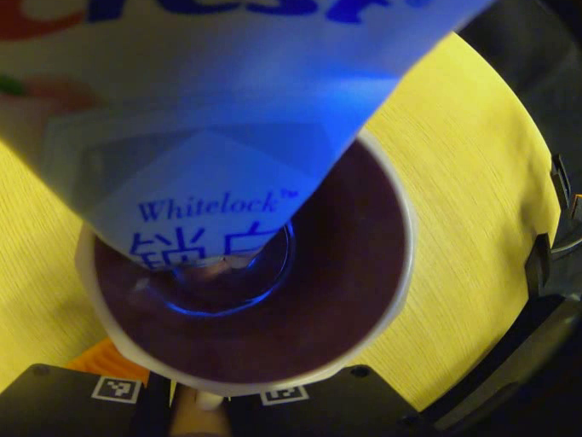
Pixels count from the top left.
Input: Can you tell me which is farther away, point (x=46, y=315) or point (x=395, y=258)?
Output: Point (x=46, y=315).
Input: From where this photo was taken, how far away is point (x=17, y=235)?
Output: 11.7 cm.
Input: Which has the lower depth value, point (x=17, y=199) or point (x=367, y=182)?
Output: Point (x=367, y=182).
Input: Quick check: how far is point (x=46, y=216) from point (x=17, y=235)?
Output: 3.3 cm.
